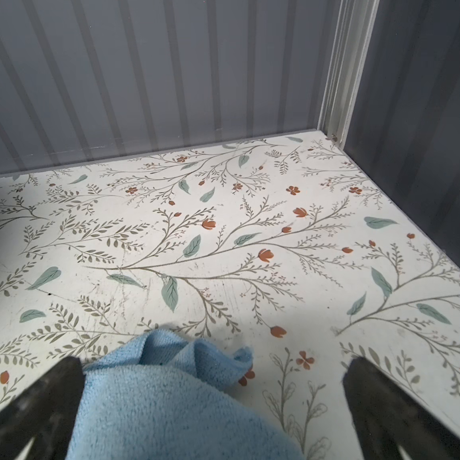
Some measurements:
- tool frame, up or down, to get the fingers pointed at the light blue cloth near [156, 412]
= down
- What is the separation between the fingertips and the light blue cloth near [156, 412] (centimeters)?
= 6.0
